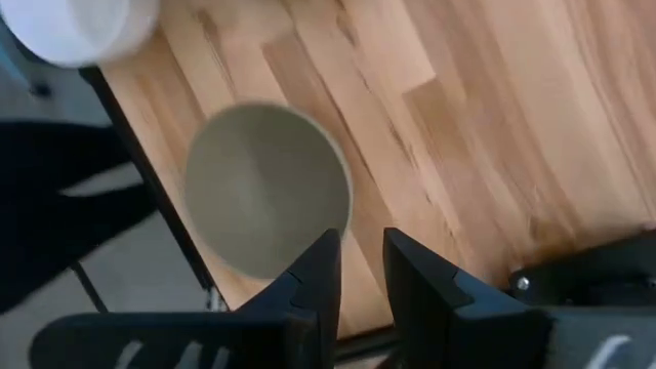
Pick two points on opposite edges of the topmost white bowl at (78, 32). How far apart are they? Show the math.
True span ≈ 11.8 cm
Edge pixels: (13, 33), (151, 33)
Apparent span = 151 − 13 = 138 px
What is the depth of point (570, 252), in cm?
28.7
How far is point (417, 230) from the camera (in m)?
0.32
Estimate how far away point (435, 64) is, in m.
0.28
